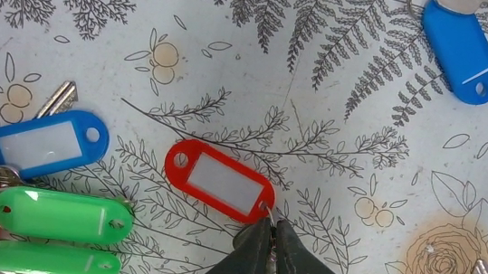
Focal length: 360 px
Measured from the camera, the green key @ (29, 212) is 13.3 cm away.
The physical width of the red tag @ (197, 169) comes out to 2.2 cm.
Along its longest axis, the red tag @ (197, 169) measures 4.8 cm.
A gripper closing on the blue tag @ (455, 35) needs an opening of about 2.1 cm.
